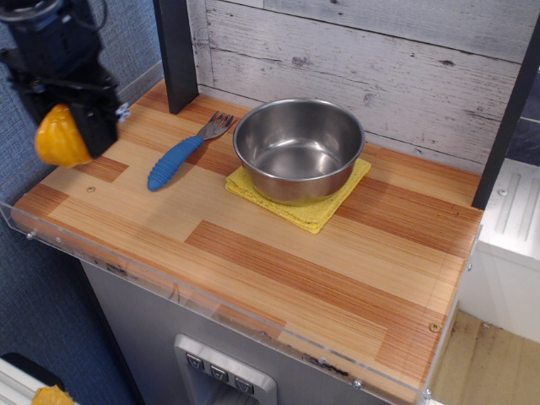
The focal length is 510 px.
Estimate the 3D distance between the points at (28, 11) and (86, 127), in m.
0.079
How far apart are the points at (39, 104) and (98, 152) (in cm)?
5.3
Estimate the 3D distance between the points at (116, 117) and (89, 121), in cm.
2.0
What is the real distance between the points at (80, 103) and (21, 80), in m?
0.058
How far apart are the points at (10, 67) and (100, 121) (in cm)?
7.9
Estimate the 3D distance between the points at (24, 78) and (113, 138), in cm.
7.1
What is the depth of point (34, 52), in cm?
32.1
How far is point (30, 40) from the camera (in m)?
0.314
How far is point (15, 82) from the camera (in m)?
0.366
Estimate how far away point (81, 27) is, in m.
0.334
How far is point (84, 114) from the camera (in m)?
0.337
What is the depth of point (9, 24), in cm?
29.8
